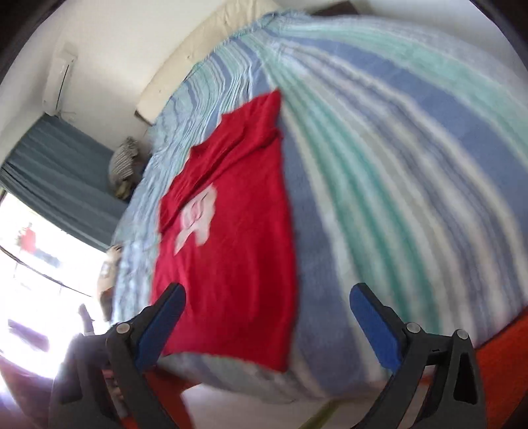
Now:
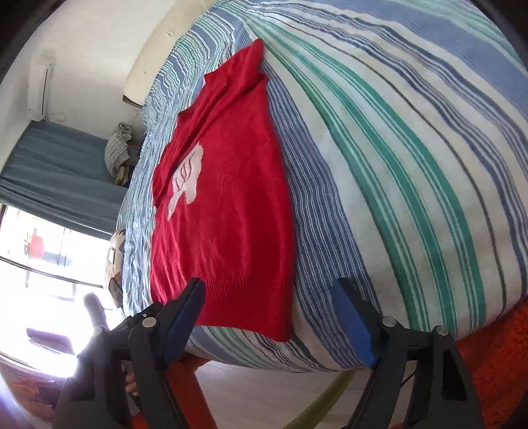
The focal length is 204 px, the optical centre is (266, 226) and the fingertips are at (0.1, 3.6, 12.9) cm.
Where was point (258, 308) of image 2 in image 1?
[260, 345]
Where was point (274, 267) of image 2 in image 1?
[278, 314]
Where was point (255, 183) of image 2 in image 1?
[266, 241]
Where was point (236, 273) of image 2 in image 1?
[243, 315]
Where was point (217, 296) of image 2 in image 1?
[223, 332]
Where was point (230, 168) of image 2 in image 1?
[243, 221]
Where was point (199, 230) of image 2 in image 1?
[209, 271]
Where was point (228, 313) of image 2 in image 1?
[231, 346]
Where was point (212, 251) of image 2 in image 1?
[221, 293]
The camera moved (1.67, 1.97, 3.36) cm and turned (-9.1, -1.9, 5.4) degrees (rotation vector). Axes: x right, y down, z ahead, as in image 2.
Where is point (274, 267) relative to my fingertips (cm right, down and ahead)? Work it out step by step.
Match in image 1: (278, 314)
Lens distortion: too large to triangulate
Estimated depth ≈ 15.4 cm
Right of the camera = (x - centre x) × depth / focal length = (274 - 266) × 15.4 / 204 = 0.6 cm
Down from the camera = (y - centre y) × depth / focal length = (267 - 226) × 15.4 / 204 = 3.1 cm
Offset = (right, down, depth) - fingertips = (0.6, 3.1, 15.4) - (0.1, 3.6, 12.9) = (0.5, -0.5, 2.5) cm
Between the fingers? no
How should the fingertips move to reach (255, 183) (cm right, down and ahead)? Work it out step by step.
Match in image 1: (266, 241)
Lens distortion: small
Corrected for the turn = (266, 241) rotated by (9.1, 1.9, -5.4) degrees = (273, 208)
Shift in y = 208 - 183 = 25 px
Pixels from centre = 208 - 226 = -18 px
Depth = (focal length × move down - pixels from centre × move ahead) / shift = (204 × 1.97 - (-18) × 3.36) / 25 = (401.88 - (-60.48)) / 25 = 462.36 / 25 = 18.5 cm
Right of the camera = (x - centre x) × depth / focal length = (255 - 266) × 18.5 / 204 = -1.0 cm
Down from the camera = (y - centre y) × depth / focal length = (183 - 226) × 18.5 / 204 = -3.9 cm
Offset = (right, down, depth) - fingertips = (-1.0, -3.9, 18.5) - (0.1, 3.6, 12.9) = (-1.1, -7.5, 5.6) cm
Between the fingers? no
